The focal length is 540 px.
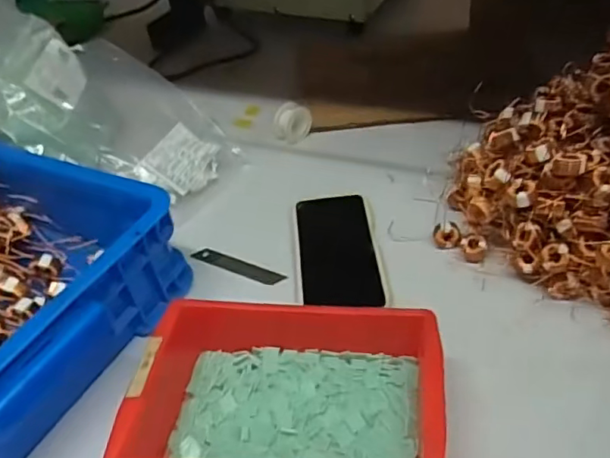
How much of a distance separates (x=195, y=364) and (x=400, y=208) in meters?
0.264

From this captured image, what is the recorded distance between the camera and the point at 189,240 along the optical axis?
57.3 cm

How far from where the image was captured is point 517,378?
40.4 cm

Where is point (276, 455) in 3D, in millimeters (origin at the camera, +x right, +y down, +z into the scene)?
(-19, 155, 365)

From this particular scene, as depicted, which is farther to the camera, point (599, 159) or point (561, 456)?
point (599, 159)

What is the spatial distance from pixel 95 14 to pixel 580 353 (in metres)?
0.930

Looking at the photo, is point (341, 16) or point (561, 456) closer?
point (561, 456)

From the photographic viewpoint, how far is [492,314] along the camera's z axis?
451 millimetres

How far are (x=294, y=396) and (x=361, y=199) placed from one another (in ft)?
0.774

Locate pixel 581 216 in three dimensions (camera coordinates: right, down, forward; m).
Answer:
(0.226, -0.010, 0.431)

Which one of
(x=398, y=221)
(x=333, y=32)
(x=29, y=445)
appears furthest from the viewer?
(x=333, y=32)

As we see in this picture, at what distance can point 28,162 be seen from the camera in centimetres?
53.6

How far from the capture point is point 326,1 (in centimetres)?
86.9

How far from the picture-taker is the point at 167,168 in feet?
1.928

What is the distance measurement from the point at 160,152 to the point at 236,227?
0.114 meters

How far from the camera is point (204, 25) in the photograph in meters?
0.926

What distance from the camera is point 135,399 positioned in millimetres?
349

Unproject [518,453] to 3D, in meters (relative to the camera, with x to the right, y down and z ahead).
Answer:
(0.146, 0.153, 0.357)

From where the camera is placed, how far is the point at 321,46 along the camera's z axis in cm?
83.3

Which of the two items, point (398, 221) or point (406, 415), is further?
point (398, 221)

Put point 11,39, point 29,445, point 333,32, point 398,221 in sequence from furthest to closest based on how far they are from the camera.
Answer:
point 333,32 → point 11,39 → point 398,221 → point 29,445

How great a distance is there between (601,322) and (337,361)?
0.720ft
